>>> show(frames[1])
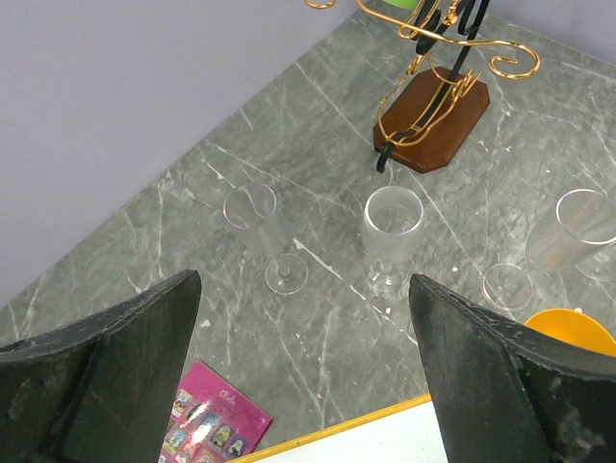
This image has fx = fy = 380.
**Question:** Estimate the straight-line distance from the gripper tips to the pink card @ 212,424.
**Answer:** 41.9 cm

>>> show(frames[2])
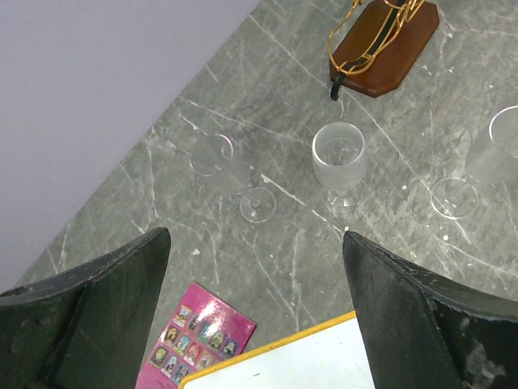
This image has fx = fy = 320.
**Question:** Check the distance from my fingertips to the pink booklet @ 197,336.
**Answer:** 42.4 cm

